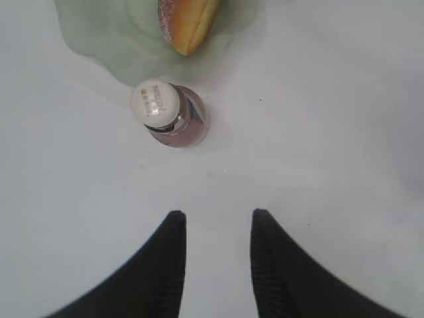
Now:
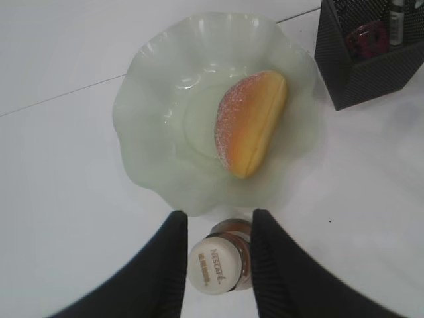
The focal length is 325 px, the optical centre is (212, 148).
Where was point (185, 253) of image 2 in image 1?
on the gripper
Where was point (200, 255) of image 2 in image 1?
[142, 91]
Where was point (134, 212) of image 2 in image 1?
[74, 87]
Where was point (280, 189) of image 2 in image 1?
[219, 70]
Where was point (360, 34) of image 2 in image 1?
out of view
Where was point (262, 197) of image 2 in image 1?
[202, 72]
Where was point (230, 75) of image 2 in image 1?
out of view
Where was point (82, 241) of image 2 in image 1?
[18, 115]
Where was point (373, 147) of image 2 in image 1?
[305, 34]
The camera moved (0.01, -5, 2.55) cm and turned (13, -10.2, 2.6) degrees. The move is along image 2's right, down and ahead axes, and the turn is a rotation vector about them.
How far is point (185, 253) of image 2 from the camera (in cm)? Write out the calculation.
Same point in image 1: it moves with the camera, so can't triangulate
Estimated depth ≈ 11.3 cm
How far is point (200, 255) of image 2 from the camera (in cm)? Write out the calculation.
Same point in image 1: (142, 91)
Lens distortion: small
Corrected for the turn = (142, 91) rotated by (-13, 10.2, -2.6) degrees = (201, 168)
Parallax in y = 168 − 255 = -87 px
Pixels from centre = 168 − 148 = 20 px
Depth = (focal length × move down − pixels from centre × move ahead) ÷ parallax = (325 × (-5) − 20 × 2.55) ÷ (-87) = (-1625 − 51) ÷ (-87) = -1676 ÷ (-87) = 19.3 cm
